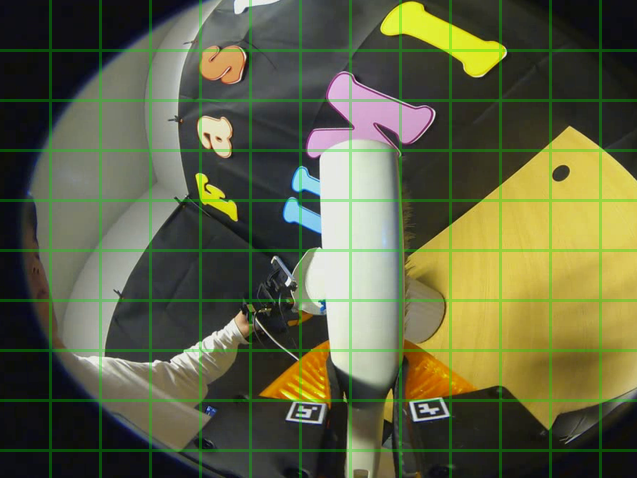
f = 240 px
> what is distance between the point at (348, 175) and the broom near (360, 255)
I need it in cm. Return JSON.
{"answer_cm": 3.7}
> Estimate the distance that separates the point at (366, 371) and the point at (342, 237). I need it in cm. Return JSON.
{"answer_cm": 6.8}
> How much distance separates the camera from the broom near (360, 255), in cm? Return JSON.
{"answer_cm": 8.6}
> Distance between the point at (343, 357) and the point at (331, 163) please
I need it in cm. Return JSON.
{"answer_cm": 9.7}
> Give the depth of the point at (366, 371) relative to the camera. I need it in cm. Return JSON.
{"answer_cm": 8.5}
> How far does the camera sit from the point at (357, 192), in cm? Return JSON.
{"answer_cm": 8.8}
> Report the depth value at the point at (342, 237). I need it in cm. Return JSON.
{"answer_cm": 9.0}
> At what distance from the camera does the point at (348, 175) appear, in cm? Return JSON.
{"answer_cm": 9.0}
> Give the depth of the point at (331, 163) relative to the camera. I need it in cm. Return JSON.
{"answer_cm": 9.6}
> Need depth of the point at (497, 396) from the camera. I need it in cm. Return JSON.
{"answer_cm": 4.4}
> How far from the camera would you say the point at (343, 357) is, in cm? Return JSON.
{"answer_cm": 8.9}
